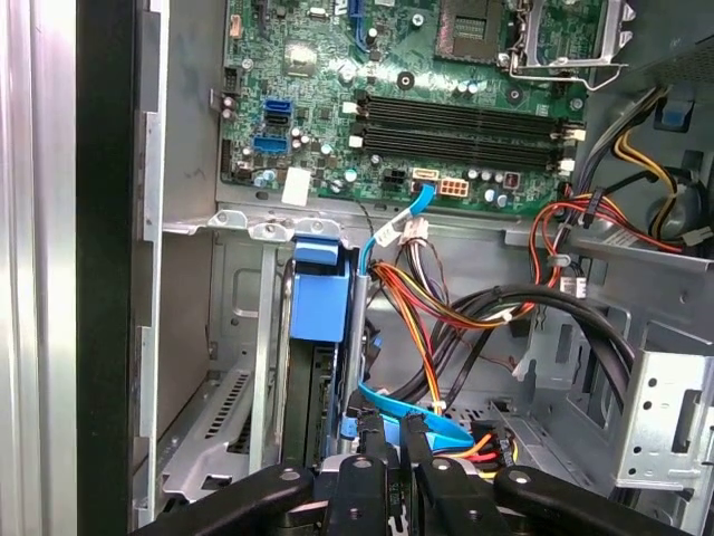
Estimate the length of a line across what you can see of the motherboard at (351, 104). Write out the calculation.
Real size ~ 24.7 cm
Edges: (221, 102), (583, 108)
Apparent size = sqrt((583 - 221)**2 + (108 - 102)**2) = 362 px
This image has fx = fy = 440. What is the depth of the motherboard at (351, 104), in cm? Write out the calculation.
Depth = focal length * real size / apparent size = 440 * 24.7 / 362 = 30.0 cm
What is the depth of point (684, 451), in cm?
18.7
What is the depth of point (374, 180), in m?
0.31
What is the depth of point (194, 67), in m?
0.24
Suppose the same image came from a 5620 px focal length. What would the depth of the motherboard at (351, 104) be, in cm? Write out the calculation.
Depth = focal length * real size / apparent size = 5620 * 24.7 / 362 = 383.5 cm
